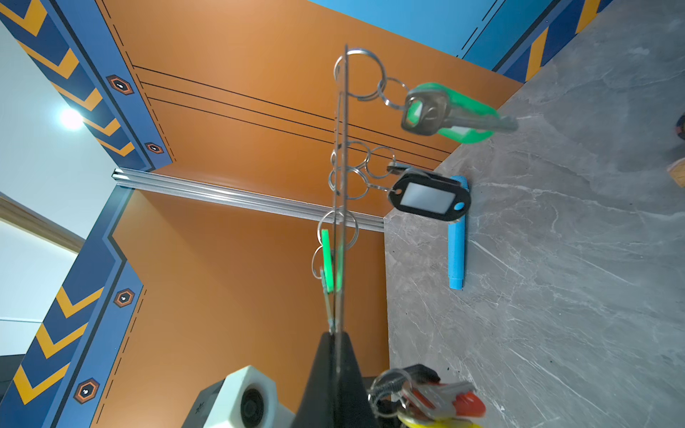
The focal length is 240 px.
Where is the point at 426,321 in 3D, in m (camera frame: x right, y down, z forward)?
(0.236, 0.275, 0.614)

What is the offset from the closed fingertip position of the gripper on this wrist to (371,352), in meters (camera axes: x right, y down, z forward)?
(0.122, 0.393, 0.685)

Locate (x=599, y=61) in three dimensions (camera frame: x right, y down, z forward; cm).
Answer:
(38.3, -19.6, 34.6)

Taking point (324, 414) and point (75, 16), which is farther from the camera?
point (75, 16)

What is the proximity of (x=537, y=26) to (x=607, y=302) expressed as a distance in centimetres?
38.6

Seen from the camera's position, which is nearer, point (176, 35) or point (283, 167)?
point (176, 35)

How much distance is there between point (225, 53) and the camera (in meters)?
0.447

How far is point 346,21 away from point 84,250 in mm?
884

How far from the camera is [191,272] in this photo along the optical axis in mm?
737

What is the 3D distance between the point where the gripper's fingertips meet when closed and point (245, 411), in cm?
9.2

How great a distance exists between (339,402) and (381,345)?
840 millimetres

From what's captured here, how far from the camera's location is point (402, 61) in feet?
1.446

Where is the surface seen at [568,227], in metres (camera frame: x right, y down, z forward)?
(0.342, 0.028, 0.349)

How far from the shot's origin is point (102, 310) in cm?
64.2

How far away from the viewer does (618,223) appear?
299mm

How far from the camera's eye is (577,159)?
1.158ft

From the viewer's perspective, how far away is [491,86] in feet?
1.535

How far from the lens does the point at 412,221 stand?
757mm

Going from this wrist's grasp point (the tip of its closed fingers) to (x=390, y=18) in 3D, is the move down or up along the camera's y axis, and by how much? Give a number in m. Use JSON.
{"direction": "up", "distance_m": 0.332}

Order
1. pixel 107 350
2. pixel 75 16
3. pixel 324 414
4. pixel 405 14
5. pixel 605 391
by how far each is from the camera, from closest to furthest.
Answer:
1. pixel 324 414
2. pixel 605 391
3. pixel 405 14
4. pixel 75 16
5. pixel 107 350

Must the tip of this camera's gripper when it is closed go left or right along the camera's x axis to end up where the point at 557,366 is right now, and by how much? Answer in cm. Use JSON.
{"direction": "right", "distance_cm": 31.3}

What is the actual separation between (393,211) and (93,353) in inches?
36.92

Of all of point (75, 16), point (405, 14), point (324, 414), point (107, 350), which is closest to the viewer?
point (324, 414)

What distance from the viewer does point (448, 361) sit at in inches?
20.58

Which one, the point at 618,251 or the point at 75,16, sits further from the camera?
the point at 75,16

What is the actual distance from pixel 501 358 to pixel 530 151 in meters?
0.341

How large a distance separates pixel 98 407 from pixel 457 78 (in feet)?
3.437
